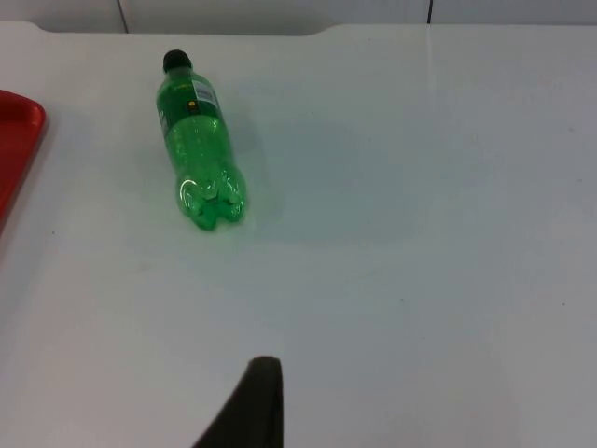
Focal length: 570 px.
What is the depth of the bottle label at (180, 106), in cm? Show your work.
Actual span ≈ 5.6 cm
Opposite edges: (158, 114), (214, 96)
Span in the image = √((214 − 158)² + (114 − 96)²) = 59 px
Depth = focal length × actual span / span in the image = 570 × 5.6 / 59 = 54.1 cm
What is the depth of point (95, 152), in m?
0.59
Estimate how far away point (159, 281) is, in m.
0.48
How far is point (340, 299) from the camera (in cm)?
46.4
